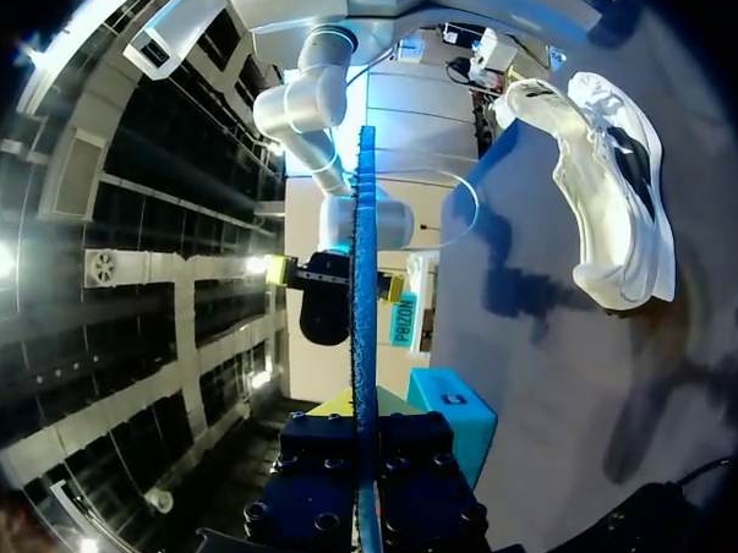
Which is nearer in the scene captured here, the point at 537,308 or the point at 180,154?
the point at 537,308

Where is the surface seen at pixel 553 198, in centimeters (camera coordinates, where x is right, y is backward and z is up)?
(30.4, -33.3, 13.2)

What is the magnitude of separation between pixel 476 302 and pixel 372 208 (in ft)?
2.10

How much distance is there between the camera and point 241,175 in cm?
530.5

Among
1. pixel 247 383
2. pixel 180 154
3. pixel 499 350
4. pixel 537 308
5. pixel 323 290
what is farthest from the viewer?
pixel 247 383

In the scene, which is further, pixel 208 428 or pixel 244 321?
pixel 244 321

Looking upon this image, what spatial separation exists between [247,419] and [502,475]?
7.47 metres

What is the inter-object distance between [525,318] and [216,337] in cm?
599.6

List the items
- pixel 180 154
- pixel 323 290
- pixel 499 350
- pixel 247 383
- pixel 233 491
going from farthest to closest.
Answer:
pixel 247 383, pixel 233 491, pixel 180 154, pixel 499 350, pixel 323 290

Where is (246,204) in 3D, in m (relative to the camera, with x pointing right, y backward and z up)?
(-2.992, -5.685, 1.785)

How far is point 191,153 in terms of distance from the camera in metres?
3.74

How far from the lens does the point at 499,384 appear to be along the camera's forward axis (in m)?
0.46

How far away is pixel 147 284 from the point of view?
10.534 ft

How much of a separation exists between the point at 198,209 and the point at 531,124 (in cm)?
551.9

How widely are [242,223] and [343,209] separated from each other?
6.16m

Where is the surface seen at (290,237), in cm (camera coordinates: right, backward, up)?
(-72.0, -229.4, 35.9)

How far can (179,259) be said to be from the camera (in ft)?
12.88

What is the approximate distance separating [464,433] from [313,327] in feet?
1.27

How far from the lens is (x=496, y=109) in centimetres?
143.2

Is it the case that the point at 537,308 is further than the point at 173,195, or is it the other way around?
the point at 173,195

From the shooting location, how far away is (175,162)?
3419mm

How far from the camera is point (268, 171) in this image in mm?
6260

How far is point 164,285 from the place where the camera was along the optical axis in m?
3.59
